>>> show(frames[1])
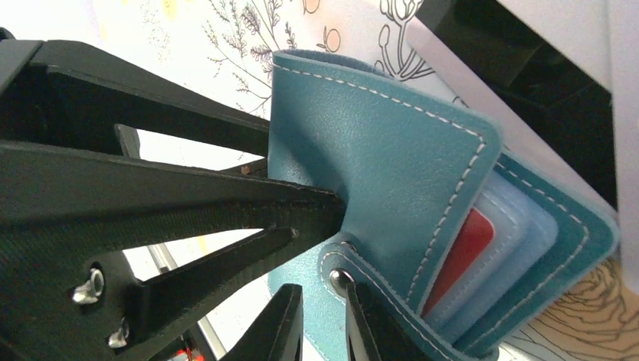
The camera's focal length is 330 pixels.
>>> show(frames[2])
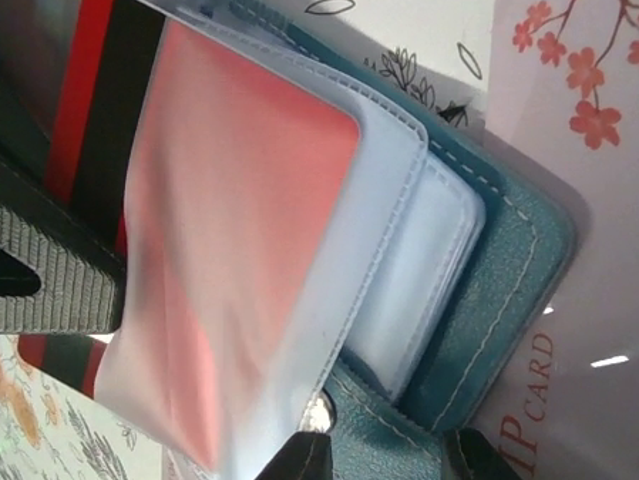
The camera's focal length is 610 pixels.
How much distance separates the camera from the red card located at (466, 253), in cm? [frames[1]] roughly 6.8 centimetres
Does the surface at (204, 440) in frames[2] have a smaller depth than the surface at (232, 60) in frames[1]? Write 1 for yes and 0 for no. 1
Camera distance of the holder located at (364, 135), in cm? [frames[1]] roughly 7.8 centimetres
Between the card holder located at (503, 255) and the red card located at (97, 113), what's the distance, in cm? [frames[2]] roughly 7.7 centimetres
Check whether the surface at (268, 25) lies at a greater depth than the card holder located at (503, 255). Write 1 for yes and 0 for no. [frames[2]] 1
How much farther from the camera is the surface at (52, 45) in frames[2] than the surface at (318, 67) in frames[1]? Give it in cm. 4.4 centimetres
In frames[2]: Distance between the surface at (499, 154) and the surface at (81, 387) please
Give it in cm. roughly 10.5 centimetres
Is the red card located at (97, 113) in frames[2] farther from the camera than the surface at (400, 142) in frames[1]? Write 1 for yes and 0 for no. 1
